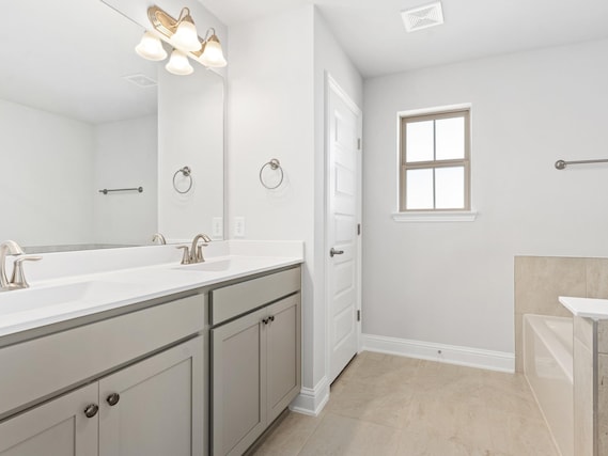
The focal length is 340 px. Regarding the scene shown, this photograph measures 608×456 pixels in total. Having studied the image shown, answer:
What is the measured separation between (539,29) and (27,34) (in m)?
2.83

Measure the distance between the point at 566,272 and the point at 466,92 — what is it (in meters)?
1.56

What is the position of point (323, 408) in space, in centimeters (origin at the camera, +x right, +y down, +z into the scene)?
(12, 109, 206)

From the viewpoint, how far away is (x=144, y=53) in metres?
1.75

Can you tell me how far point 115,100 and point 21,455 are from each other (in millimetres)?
1428

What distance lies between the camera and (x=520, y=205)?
250 centimetres

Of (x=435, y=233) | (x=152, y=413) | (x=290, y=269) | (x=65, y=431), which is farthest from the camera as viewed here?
(x=435, y=233)

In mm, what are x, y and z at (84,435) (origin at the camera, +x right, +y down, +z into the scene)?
(-565, 536, 901)

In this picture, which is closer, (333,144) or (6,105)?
(6,105)

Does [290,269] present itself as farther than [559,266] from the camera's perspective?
No

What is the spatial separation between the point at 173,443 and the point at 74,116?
135 cm

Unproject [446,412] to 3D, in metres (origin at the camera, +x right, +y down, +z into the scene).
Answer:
(0.85, 1.10, 1.99)

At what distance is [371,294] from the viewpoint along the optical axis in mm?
2991

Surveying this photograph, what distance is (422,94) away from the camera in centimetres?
280

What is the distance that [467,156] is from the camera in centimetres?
273

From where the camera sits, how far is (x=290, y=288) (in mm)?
1901

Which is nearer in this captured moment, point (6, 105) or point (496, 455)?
point (6, 105)

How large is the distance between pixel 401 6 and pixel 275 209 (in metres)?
1.45

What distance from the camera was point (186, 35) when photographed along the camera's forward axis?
1.83 meters

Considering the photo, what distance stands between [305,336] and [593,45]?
9.28 ft

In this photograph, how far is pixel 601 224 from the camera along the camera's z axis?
7.57 feet

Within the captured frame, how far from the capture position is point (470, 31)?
2.27 metres

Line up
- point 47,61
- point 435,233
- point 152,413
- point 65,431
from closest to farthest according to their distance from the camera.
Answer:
1. point 65,431
2. point 152,413
3. point 47,61
4. point 435,233
